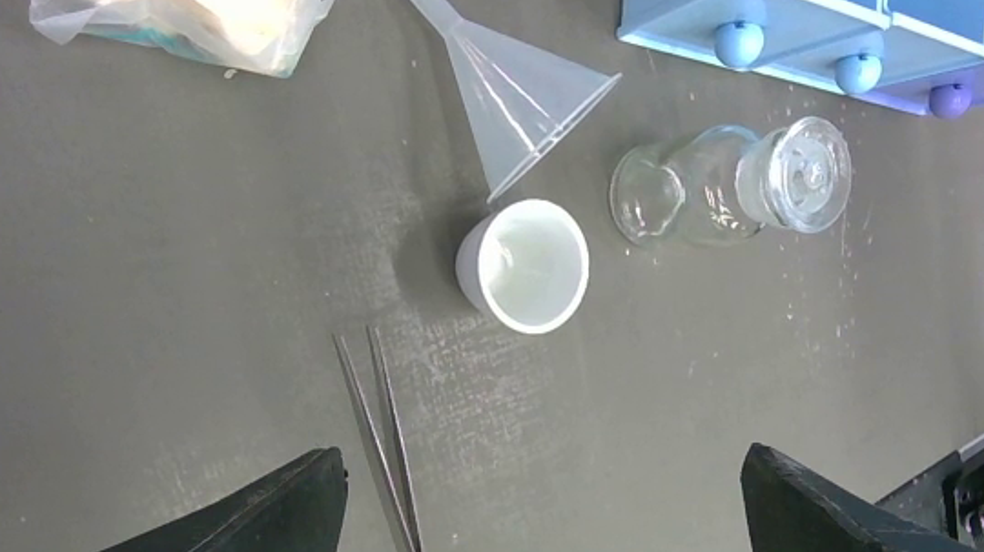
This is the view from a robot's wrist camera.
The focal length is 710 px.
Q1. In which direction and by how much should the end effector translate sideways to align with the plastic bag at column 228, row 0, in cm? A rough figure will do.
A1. Left: 9 centimeters.

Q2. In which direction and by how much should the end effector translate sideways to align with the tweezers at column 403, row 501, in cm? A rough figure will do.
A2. Left: 5 centimeters.

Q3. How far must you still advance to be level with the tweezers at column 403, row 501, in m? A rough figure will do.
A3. 0.06 meters.

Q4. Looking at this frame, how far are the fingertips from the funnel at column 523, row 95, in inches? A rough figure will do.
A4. 6 inches.

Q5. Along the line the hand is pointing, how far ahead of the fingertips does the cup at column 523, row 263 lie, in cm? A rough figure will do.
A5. 12 centimeters.

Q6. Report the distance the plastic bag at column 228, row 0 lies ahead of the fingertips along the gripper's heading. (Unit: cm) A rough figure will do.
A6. 12 centimeters.

